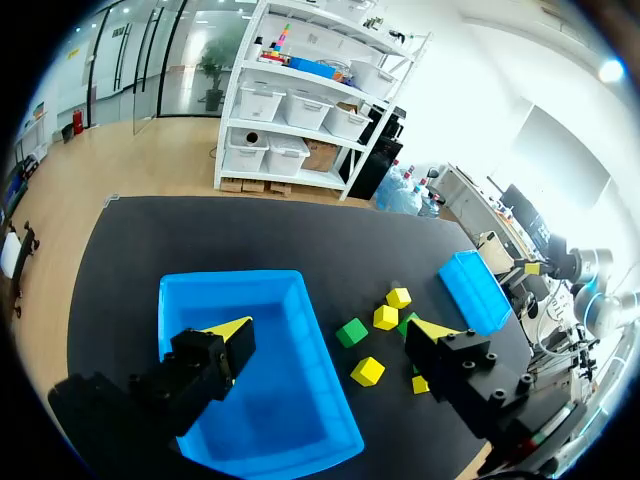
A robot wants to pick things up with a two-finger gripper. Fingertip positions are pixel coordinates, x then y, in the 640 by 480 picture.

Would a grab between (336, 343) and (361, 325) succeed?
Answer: Yes

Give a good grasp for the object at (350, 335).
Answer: [[338, 316], [361, 351]]

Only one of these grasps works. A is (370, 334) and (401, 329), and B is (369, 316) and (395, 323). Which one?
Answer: B

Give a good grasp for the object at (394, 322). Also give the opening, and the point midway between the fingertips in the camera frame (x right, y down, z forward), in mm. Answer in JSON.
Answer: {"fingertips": [[382, 303], [382, 338]], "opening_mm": 67, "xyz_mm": [89, 127, 330]}

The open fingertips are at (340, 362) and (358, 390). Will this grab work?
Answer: No

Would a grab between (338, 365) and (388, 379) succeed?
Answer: Yes

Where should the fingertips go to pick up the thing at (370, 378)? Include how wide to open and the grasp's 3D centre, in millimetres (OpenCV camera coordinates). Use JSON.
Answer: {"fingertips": [[350, 362], [377, 383]], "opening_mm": 53, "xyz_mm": [48, 182, 255]}

